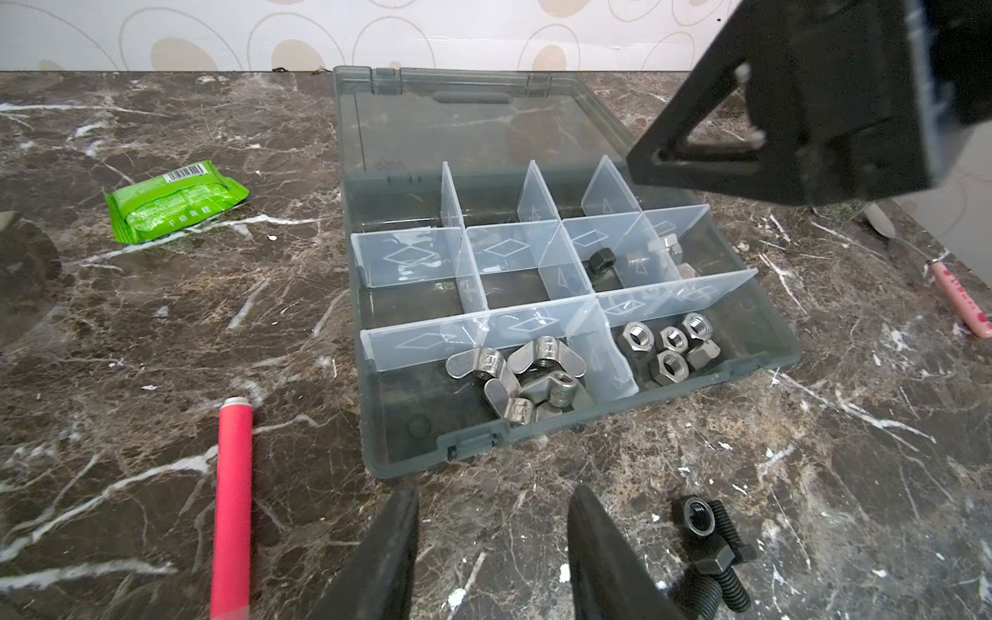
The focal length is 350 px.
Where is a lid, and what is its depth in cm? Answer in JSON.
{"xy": [418, 119], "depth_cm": 37.8}
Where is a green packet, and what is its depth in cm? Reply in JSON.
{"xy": [160, 205], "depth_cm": 24.9}
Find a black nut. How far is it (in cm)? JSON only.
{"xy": [601, 261], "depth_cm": 29.7}
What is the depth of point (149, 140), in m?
0.301
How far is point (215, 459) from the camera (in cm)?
19.8
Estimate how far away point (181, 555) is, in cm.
17.6
